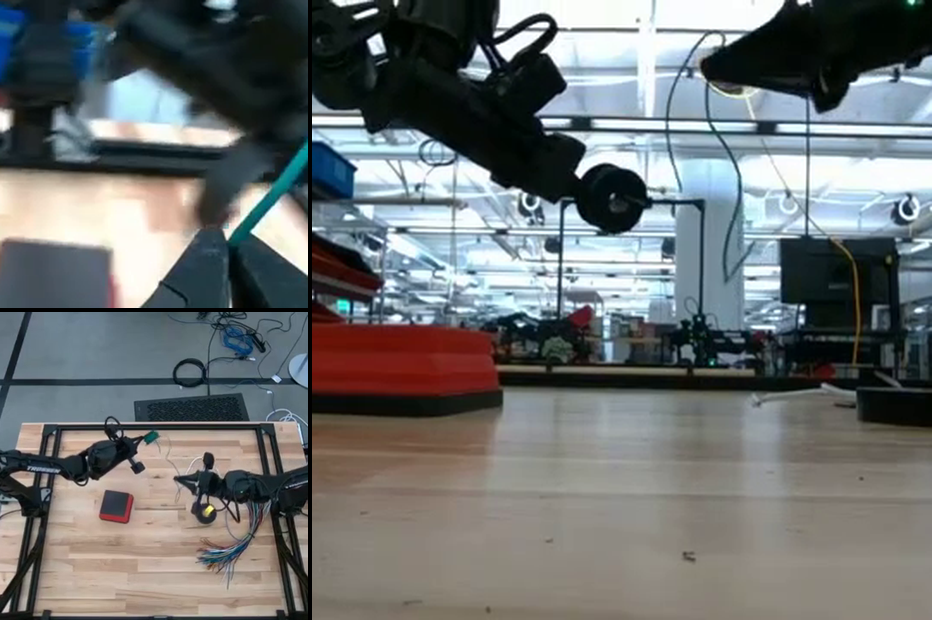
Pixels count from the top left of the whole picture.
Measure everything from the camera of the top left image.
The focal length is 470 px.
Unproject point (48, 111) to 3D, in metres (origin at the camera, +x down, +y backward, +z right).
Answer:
(-0.052, -0.591, -0.131)

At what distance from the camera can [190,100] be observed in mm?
286

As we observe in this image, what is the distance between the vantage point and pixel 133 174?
0.65m

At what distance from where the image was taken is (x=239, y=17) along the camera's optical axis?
0.871ft

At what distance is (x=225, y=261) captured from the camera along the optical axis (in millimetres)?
84

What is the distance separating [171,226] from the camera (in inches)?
21.79

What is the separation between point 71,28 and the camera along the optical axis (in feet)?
1.82

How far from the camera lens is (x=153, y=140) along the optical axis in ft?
2.44

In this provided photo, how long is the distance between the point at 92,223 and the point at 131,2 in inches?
11.78

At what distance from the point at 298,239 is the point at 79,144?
1.032 ft

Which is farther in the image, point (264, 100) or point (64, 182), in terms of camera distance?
point (64, 182)

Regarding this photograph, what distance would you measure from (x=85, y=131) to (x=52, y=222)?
0.546 feet

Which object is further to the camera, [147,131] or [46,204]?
[147,131]

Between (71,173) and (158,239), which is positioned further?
(71,173)

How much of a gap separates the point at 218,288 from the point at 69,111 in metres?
0.58

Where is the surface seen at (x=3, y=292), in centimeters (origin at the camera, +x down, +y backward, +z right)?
(10.2, -34.6, -11.0)

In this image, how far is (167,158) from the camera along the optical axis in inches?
26.75
